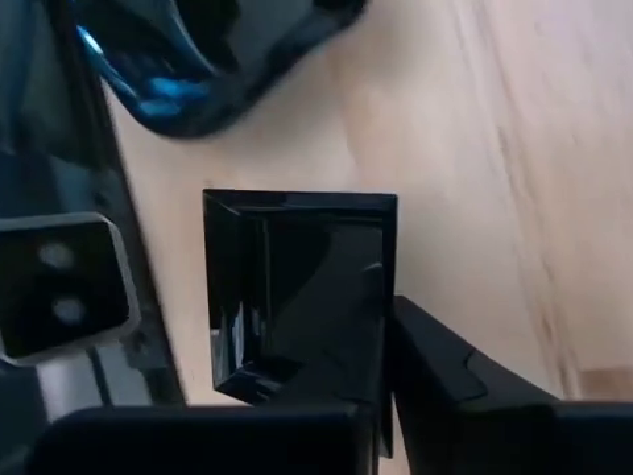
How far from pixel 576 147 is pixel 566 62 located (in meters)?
0.019

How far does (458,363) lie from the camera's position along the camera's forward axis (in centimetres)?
6.7

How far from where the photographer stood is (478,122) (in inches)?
4.05

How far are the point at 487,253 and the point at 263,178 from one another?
7.2 cm

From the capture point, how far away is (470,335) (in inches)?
4.35

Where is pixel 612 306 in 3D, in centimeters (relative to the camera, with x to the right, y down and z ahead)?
(6.8, 1.6, 9.3)

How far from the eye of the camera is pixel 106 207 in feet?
0.560

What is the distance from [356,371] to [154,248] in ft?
0.403

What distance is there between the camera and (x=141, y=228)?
0.170m

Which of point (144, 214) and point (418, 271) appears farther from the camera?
point (144, 214)

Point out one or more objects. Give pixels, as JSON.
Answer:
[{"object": "square black plate", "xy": [294, 283]}]

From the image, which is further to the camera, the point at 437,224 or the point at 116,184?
the point at 116,184

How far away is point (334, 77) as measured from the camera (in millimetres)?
121

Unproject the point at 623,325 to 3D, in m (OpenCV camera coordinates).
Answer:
(0.071, 0.020, 0.092)

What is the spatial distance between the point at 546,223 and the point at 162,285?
0.135m

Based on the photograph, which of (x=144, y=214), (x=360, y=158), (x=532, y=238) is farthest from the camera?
(x=144, y=214)

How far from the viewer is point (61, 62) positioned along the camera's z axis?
0.181m

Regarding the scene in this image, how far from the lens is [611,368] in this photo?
3.75 inches
